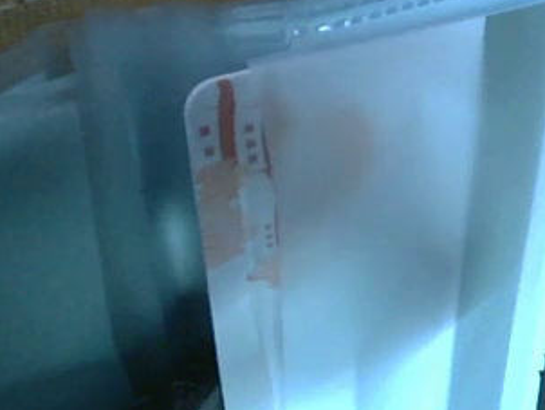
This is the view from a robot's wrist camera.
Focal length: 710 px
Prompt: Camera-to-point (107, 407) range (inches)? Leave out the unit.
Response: 3.5

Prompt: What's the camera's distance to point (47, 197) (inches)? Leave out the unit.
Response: 2.9

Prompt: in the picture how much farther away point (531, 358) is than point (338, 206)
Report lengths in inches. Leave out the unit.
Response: 1.5

